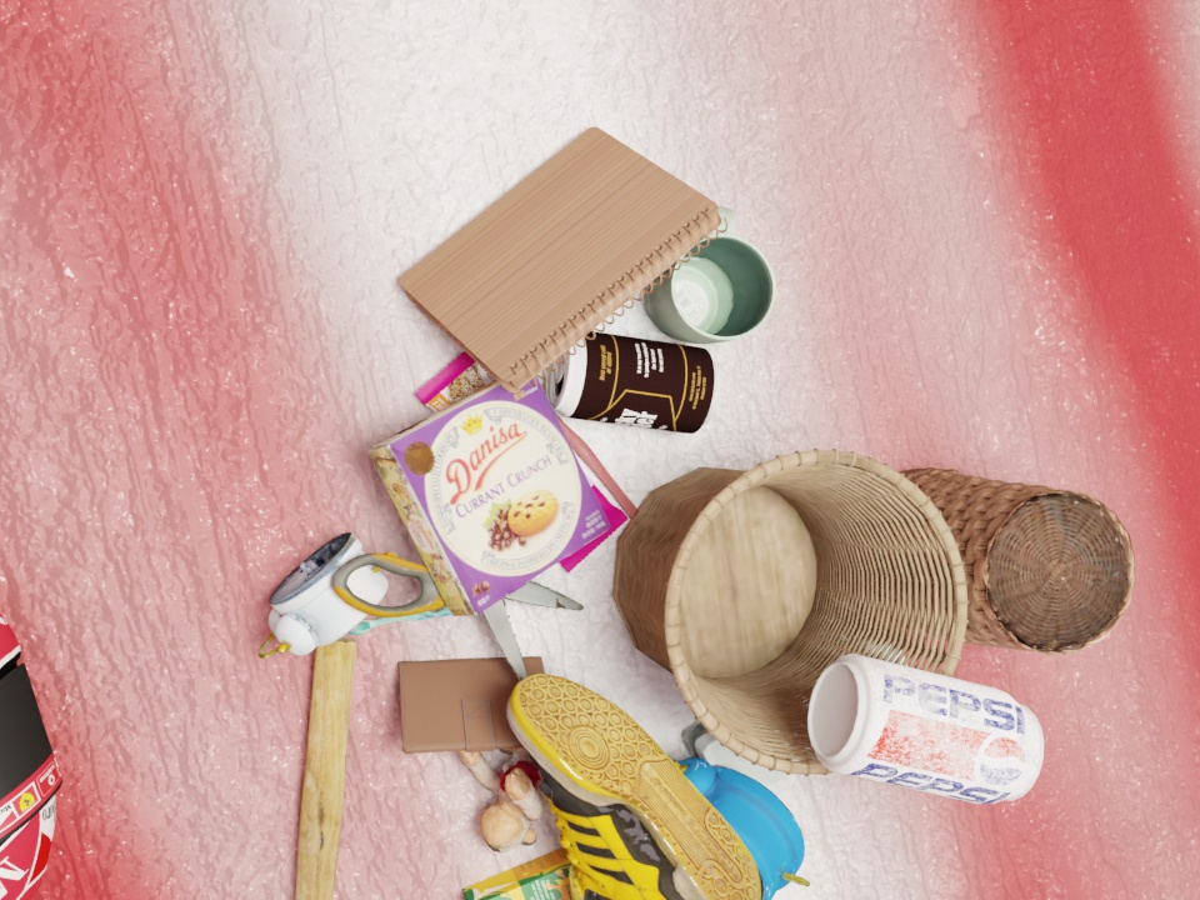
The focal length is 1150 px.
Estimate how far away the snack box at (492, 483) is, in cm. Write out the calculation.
Edge pixels: (447, 408), (539, 574)
Real span ≈ 14.7 cm
Span in the image = √((539 - 447)² + (574 - 408)²) = 190 px
Depth = focal length · real span / span in the image = 1150 · 14.7 / 190 = 89.0 cm
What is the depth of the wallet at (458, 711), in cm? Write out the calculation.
Edge pixels: (398, 682), (517, 682)
Real span ≈ 9.5 cm
Span in the image = 517 - 398 = 119 px
Depth = focal length · real span / span in the image = 1150 · 9.5 / 119 = 91.8 cm
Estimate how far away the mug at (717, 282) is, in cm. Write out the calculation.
Edge pixels: (667, 336), (761, 254)
Real span ≈ 10.0 cm
Span in the image = √((761 - 667)² + (336 - 254)²) = 125 px
Depth = focal length · real span / span in the image = 1150 · 10.0 / 125 = 92.0 cm
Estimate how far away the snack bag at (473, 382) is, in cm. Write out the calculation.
Edge pixels: (452, 359), (608, 538)
Real span ≈ 19.6 cm
Span in the image = √((608 - 452)² + (538 - 359)²) = 237 px
Depth = focal length · real span / span in the image = 1150 · 19.6 / 237 = 95.1 cm
